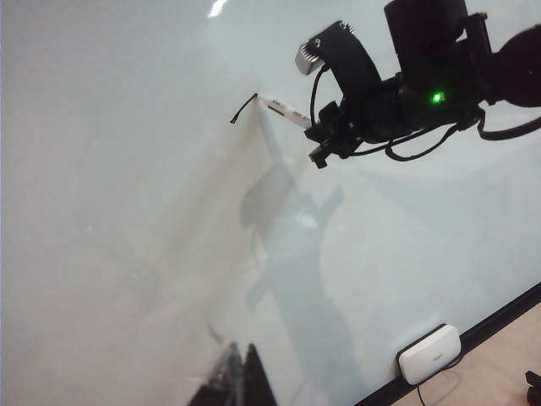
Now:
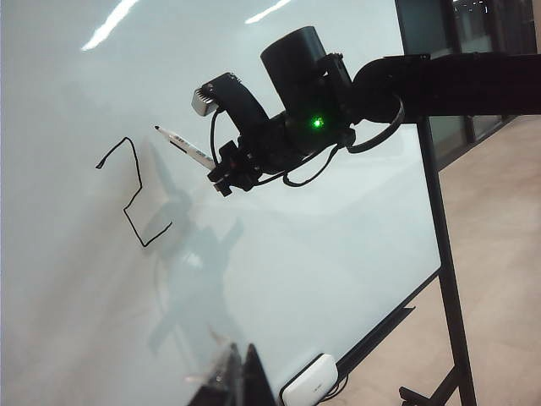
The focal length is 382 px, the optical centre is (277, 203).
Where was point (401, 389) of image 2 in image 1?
[529, 374]
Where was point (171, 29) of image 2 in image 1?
out of view
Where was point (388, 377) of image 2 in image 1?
[512, 358]
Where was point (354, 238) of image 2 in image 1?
[492, 204]
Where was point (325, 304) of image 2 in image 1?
[451, 273]
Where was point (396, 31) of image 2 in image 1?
out of view
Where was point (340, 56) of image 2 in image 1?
moved
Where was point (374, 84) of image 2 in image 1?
moved
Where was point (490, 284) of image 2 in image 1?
out of view
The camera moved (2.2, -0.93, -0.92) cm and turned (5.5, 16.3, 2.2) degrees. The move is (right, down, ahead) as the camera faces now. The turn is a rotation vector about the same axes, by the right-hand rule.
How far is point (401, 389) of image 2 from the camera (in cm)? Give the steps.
Match in image 1: (529, 374)
Lens distortion: small
With the camera's turn undone = (529, 374) rotated by (-5.5, -16.3, -2.2) degrees = (408, 387)
Disparity in x = 408 - 401 = 7 px, too small to triangulate
Depth ~ 140.5 cm
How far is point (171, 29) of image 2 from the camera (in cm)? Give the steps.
Match in image 1: out of view, so can't triangulate
Depth ~ 54.5 cm
